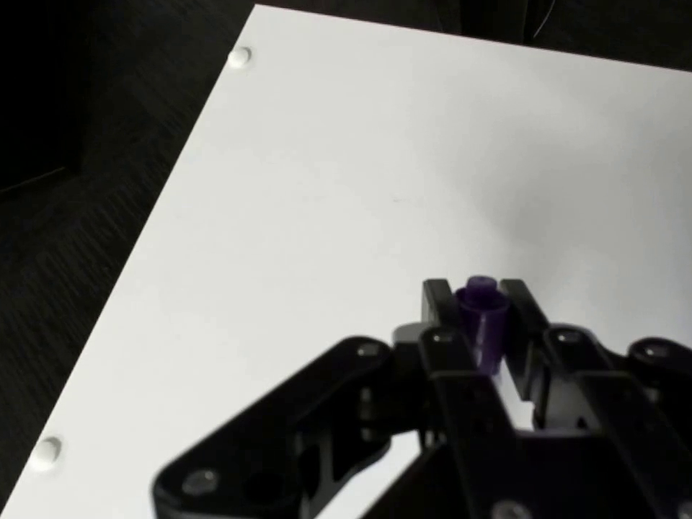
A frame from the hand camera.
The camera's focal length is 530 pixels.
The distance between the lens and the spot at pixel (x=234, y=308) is 25.5 cm.
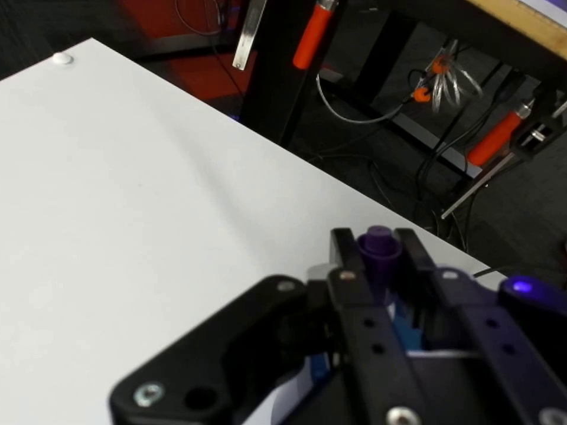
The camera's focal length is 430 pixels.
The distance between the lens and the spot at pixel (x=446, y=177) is 140.7 cm.
